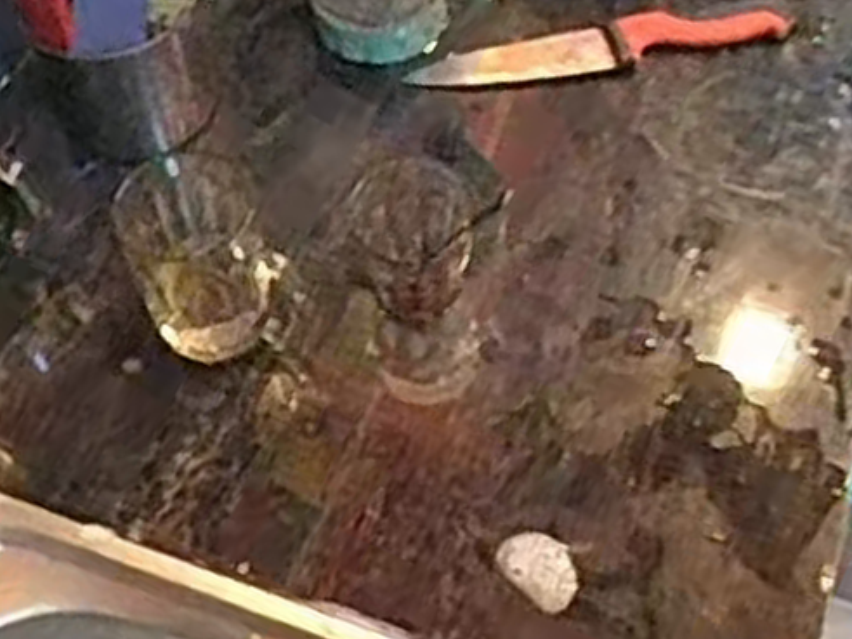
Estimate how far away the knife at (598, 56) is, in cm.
91.4
